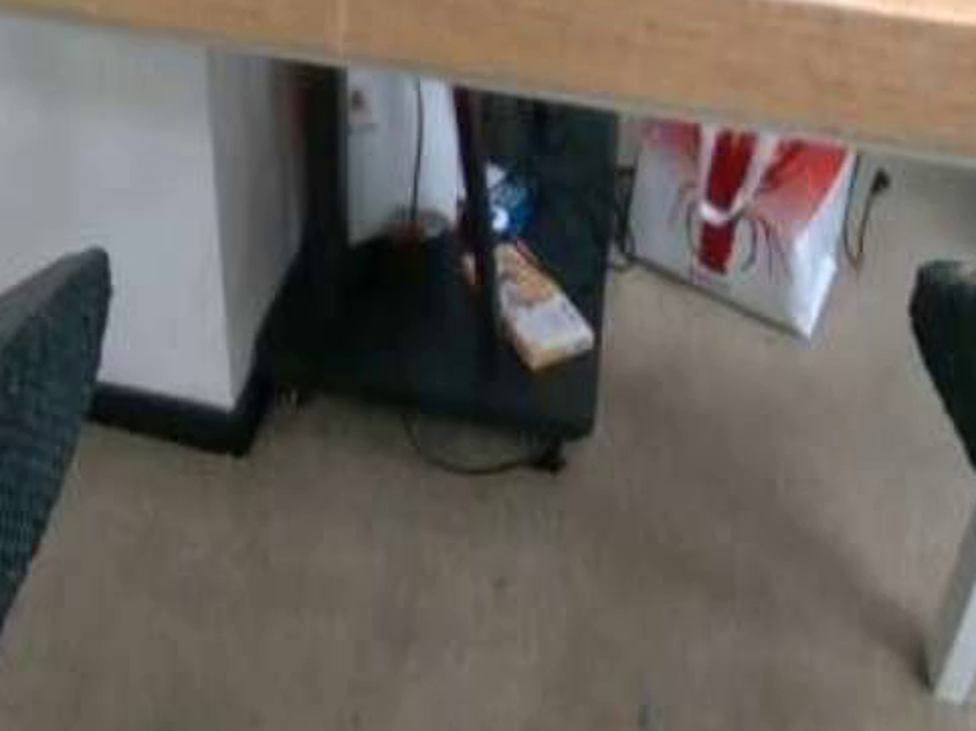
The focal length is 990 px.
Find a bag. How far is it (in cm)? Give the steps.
Location: (734, 209)
Opposite edges: (631, 206), (837, 244)
Apparent size = sqrt((837 - 631)^2 + (244 - 206)^2) = 209 px
Actual size: about 28.9 cm
Depth = focal length * actual size / apparent size = 990 * 28.9 / 209 = 136.9 cm
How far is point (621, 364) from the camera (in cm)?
132.6
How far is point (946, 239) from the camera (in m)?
1.574
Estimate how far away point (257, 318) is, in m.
1.209
